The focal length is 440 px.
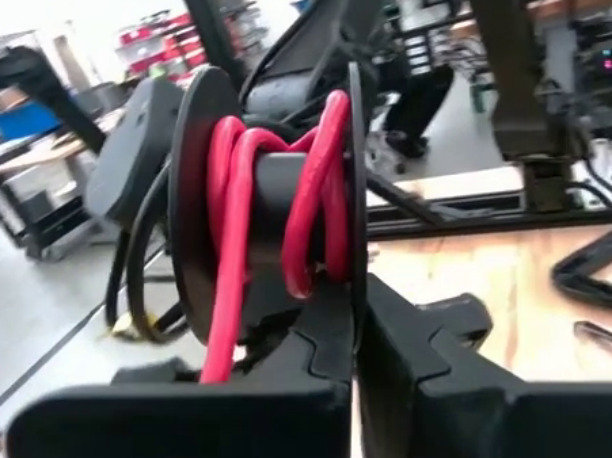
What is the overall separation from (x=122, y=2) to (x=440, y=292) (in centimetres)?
537.3

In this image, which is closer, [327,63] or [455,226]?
[327,63]

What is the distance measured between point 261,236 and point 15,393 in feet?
7.89

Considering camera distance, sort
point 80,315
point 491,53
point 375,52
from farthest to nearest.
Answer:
point 80,315, point 491,53, point 375,52

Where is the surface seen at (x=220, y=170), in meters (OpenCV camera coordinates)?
(-0.021, -0.015, 0.109)

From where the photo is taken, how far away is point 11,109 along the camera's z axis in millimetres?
3075

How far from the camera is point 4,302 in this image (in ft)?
9.59

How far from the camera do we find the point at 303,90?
0.842ft

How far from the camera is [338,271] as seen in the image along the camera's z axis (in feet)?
0.33

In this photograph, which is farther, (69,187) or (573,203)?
(69,187)

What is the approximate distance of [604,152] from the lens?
1.946 ft

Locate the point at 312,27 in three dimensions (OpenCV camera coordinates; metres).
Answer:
(0.004, -0.131, 0.283)

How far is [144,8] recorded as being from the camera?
4.81 metres

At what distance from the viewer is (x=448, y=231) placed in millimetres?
586

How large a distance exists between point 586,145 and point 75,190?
3.83 m

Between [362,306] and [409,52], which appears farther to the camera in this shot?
[409,52]

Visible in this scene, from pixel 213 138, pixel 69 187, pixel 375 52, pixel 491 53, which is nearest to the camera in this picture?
pixel 213 138

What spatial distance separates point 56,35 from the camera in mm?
4614

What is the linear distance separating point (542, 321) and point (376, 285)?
39.2 cm

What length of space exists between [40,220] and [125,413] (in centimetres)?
379.9

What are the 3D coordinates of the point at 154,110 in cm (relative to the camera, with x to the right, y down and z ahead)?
(-7.3, -5.7, 20.8)

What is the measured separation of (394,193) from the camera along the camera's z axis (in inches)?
23.23

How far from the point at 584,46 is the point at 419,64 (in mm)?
770
